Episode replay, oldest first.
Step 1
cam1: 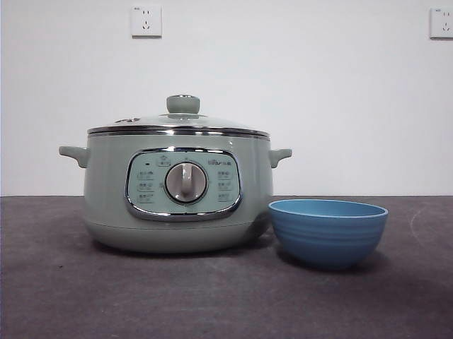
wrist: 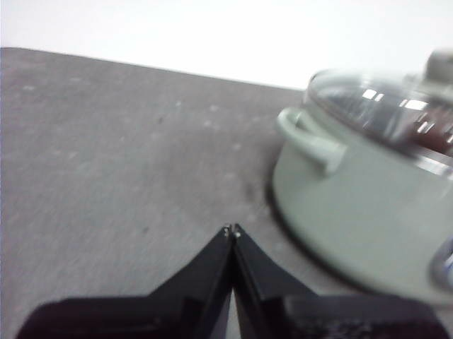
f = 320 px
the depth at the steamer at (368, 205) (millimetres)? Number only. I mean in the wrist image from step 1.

248

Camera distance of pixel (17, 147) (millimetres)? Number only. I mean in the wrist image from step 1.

379

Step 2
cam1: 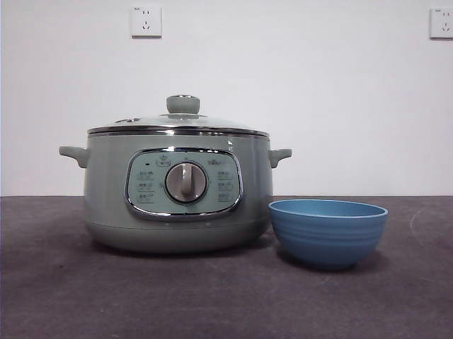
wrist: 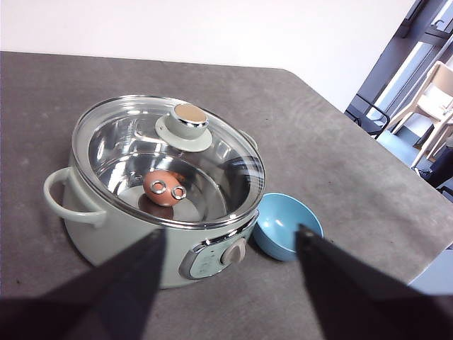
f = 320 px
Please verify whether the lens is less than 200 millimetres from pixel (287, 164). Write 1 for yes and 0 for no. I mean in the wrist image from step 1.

0

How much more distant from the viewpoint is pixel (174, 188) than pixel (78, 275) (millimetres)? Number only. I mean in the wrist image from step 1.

117

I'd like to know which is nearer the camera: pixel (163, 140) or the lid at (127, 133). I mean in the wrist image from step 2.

pixel (163, 140)

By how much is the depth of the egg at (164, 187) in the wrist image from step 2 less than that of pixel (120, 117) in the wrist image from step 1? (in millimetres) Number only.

66

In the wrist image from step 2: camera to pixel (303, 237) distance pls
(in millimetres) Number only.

118

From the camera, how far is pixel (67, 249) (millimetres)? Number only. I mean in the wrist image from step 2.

407

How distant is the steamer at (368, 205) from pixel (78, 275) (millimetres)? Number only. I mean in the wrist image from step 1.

231

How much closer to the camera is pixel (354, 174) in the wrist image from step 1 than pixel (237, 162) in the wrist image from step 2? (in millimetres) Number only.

231

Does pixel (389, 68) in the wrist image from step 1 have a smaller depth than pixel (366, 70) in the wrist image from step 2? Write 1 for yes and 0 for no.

1

